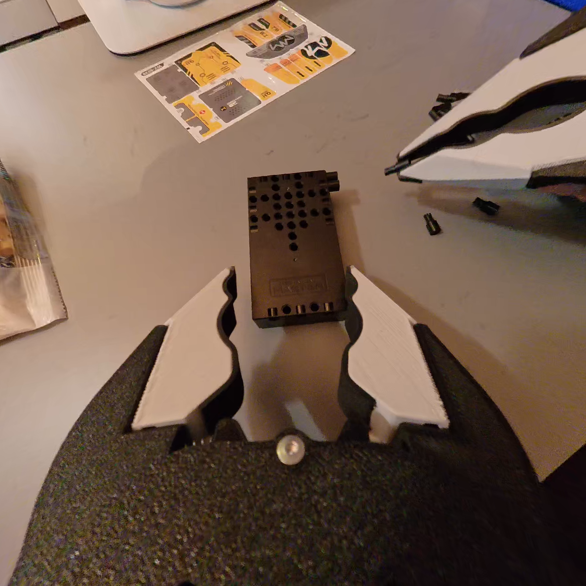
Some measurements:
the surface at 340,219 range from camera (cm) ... 18.8
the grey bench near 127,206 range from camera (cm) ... 20.0
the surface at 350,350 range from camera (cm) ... 8.0
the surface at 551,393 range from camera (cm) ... 14.3
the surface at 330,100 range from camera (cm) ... 23.2
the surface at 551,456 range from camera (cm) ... 13.3
